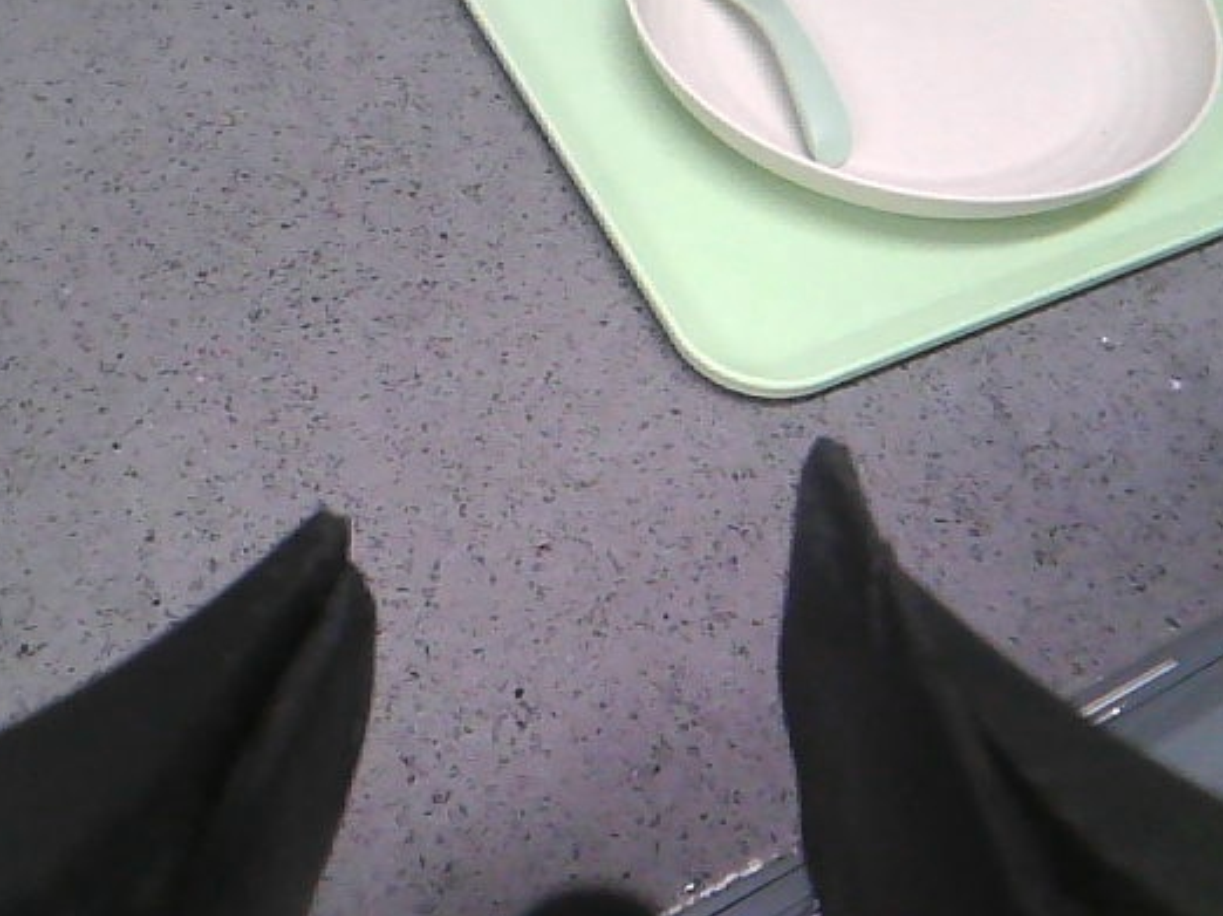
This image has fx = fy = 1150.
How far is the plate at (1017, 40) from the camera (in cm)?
43.3
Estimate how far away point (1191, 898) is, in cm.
6.1
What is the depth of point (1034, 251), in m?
0.398
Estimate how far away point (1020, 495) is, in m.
0.342
